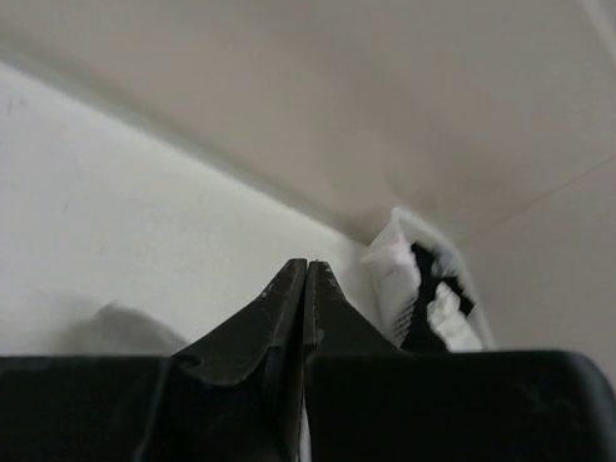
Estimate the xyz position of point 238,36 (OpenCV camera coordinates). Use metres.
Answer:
(-0.089, -0.249, 0.619)

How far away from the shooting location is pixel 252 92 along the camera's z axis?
0.692 m

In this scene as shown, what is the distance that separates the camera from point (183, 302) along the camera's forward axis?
594 mm

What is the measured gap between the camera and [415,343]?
73.6 centimetres

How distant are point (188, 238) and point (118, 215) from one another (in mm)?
98

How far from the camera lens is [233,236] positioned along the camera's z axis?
720 millimetres

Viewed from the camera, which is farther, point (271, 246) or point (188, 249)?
point (271, 246)

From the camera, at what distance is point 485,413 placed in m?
0.032

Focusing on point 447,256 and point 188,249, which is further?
point 447,256

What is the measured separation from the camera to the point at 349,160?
831mm

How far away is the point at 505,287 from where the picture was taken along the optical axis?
977 millimetres

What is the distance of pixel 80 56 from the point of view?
0.620m

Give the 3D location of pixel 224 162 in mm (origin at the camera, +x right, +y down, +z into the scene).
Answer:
(-133, -111, 786)

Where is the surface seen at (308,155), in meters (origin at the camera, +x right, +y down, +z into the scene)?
(0.001, -0.125, 0.808)

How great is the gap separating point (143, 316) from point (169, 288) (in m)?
0.054

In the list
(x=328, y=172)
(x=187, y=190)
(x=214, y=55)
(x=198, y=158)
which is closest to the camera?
(x=214, y=55)

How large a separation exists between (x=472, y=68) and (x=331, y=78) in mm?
208

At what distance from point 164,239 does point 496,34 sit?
1.722ft

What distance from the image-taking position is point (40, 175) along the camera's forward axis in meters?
0.541

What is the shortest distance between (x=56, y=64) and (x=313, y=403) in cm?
70.8

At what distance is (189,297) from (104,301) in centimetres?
10.9

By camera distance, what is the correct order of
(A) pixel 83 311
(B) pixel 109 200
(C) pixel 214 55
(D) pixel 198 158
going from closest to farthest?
(A) pixel 83 311 → (B) pixel 109 200 → (C) pixel 214 55 → (D) pixel 198 158

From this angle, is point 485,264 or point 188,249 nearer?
point 188,249
